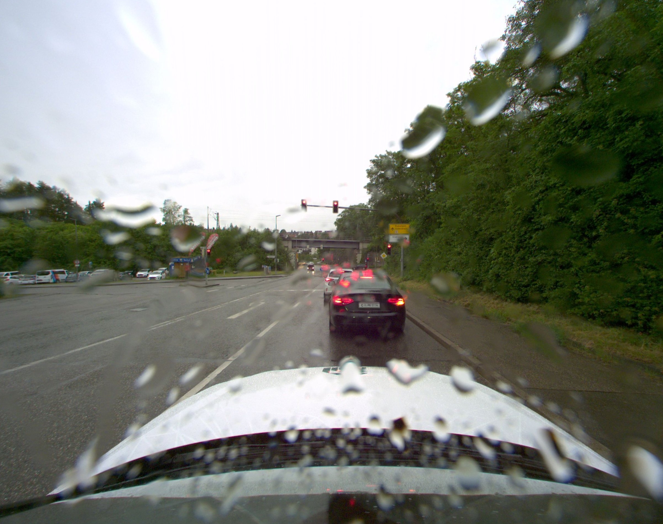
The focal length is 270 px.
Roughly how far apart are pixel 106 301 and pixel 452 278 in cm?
1690

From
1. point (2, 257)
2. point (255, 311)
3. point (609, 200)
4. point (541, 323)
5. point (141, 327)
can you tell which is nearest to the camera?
point (609, 200)

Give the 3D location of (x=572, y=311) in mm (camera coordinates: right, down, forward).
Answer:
(5461, 1113, 5874)

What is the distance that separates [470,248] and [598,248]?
5.47 meters

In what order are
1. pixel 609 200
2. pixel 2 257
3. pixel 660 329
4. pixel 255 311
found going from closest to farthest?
pixel 660 329, pixel 609 200, pixel 255 311, pixel 2 257

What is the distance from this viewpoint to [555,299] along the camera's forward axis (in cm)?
617

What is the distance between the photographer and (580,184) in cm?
554

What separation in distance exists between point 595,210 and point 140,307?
14.6 meters

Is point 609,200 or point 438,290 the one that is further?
point 438,290

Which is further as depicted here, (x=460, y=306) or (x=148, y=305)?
(x=148, y=305)

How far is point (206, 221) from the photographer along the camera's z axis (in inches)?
926

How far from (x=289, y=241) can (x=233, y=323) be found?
70.9 meters

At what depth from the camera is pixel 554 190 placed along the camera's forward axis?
5949 millimetres

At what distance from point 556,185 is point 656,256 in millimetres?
2345

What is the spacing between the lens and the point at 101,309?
11.1m

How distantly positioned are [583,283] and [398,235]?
15.8 meters

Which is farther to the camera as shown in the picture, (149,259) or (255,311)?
(149,259)

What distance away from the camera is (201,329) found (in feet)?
22.5

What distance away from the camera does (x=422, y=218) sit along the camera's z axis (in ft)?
66.8

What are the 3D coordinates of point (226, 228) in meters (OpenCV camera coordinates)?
(-25.99, -8.27, 68.00)

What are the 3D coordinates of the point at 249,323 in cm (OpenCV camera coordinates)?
(-221, 164, 736)

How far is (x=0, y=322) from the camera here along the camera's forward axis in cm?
885

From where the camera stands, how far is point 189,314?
9.00 m
